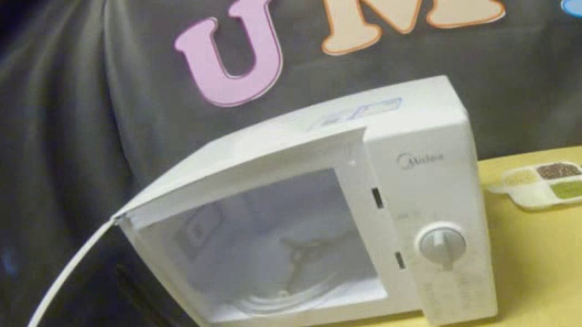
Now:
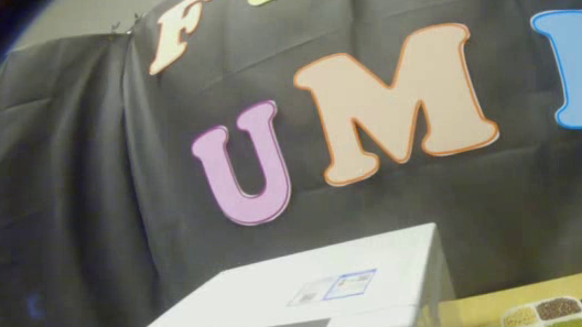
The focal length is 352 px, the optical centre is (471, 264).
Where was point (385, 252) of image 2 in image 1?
[403, 90]
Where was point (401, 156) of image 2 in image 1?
[405, 27]
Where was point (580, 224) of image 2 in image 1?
[578, 100]
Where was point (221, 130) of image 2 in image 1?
[209, 21]
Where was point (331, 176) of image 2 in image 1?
[329, 46]
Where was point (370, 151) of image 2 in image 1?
[373, 23]
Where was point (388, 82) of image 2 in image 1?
out of view
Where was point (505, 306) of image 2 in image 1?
[504, 169]
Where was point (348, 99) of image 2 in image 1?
out of view
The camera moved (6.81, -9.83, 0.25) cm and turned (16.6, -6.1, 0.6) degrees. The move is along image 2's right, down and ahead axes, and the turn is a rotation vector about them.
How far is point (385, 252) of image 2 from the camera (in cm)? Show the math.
Same point in image 1: (403, 90)
Lens distortion: too large to triangulate
Depth ≈ 43.7 cm
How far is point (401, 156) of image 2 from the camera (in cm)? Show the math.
Same point in image 1: (405, 27)
Lens distortion: too large to triangulate
Depth ≈ 65.9 cm
